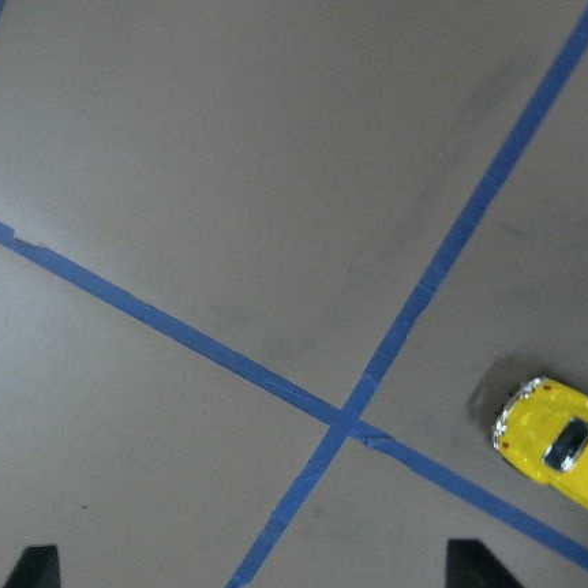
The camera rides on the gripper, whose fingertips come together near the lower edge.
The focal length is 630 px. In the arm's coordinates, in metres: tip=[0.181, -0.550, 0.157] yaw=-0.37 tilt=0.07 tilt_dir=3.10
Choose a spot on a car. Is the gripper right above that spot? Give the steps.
Car: pixel (555, 433)
Going straight down, the gripper lands at: (249, 403)
Gap right in the image ≈ 0.141 m
Gap up in the image ≈ -0.007 m
Image right, in the arm's axes = (cos(yaw), sin(yaw)) = (cos(-0.37), sin(-0.37)) = (0.932, -0.362)
Image up, in the arm's axes = (-sin(yaw), cos(yaw)) = (0.362, 0.932)
Move = gap right × image right + gap up × image up = 0.141 × (0.932, -0.362) + (-0.007) × (0.362, 0.932) = (0.129, -0.058) m
New position = tip + move = (0.181, -0.550) + (0.129, -0.058) = (0.310, -0.608) m
Distance to move = √(0.129² + (-0.058)²) = 0.141 m
Lined up (within 0.02 m)? 0.141 ≥ 0.02, so no
